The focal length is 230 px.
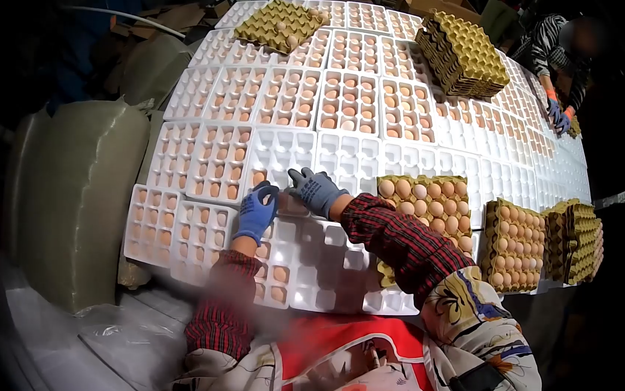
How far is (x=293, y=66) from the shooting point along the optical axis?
0.683 m

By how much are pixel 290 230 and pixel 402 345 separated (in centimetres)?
50.0

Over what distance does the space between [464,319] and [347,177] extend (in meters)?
0.476

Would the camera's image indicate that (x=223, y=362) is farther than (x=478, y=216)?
No

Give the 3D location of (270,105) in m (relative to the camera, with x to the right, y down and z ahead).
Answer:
(-0.135, -0.292, 0.692)

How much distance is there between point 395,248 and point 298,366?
0.765 feet

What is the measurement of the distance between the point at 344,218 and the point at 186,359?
36.5cm

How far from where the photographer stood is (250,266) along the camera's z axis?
1.352 feet

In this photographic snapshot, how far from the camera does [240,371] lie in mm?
224

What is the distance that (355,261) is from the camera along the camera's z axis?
630 millimetres

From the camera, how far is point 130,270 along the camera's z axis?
21.99 inches

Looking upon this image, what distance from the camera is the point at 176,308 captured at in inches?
30.99

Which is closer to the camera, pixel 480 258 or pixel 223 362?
pixel 223 362

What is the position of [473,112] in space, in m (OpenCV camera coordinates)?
(0.598, -0.307, 0.647)

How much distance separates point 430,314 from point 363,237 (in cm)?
18.7

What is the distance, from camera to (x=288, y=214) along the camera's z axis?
1.939 ft

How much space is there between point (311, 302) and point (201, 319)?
1.049 feet

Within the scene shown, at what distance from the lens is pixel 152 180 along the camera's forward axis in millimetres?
645

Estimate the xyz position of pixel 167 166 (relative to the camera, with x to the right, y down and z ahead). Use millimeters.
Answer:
(-485, -99, 643)

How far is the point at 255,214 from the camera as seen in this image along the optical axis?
47.4 centimetres
